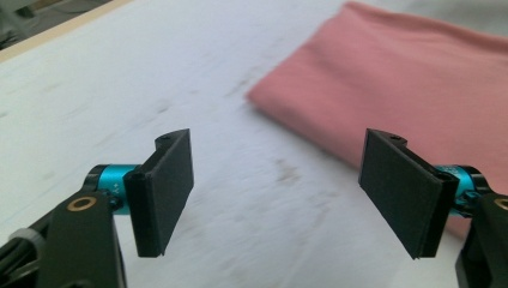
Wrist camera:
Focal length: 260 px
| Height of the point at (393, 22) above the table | 0.7in |
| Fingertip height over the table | 2.6in |
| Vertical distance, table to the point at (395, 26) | 0.7in |
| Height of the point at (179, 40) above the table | 0.0in |
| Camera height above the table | 6.1in |
